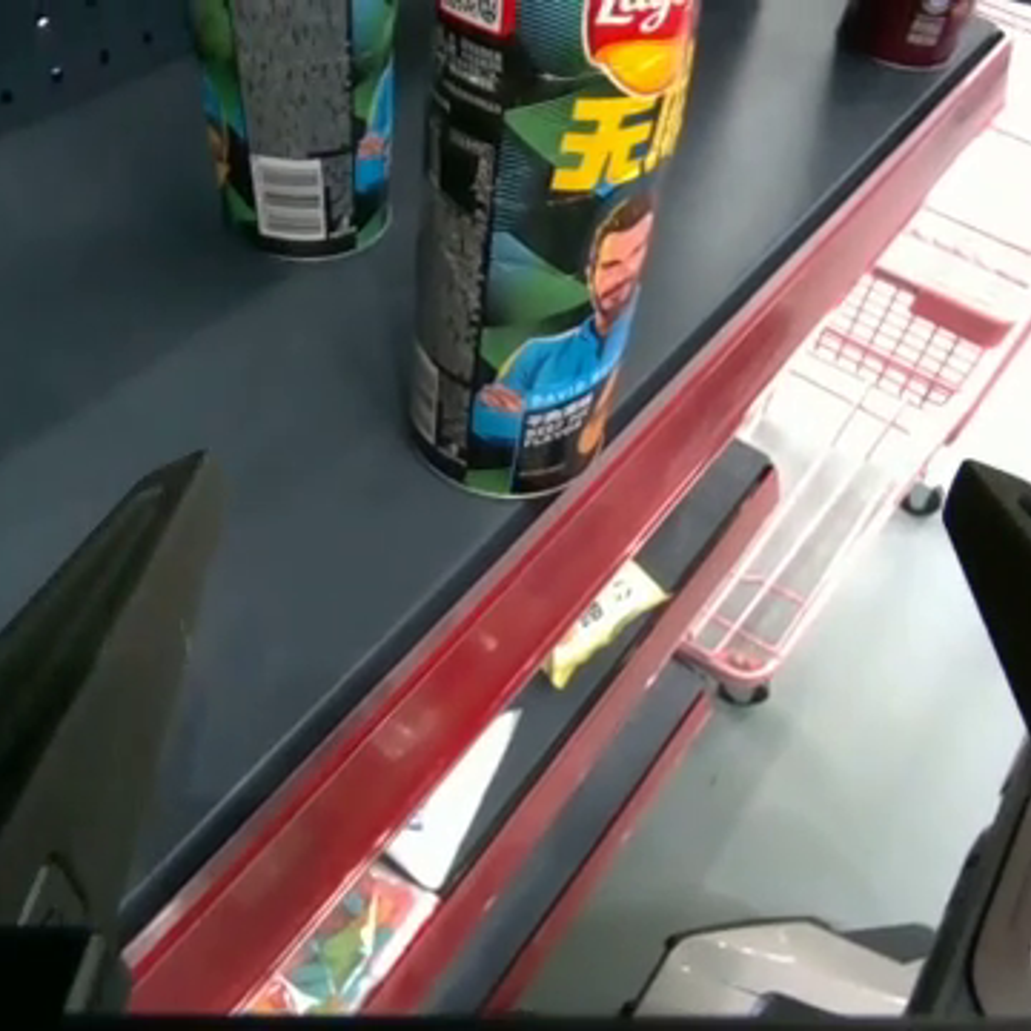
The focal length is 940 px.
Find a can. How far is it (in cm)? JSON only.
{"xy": [557, 110], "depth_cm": 19.9}
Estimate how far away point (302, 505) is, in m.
0.293
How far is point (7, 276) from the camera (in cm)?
34.3
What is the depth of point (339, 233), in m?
0.357
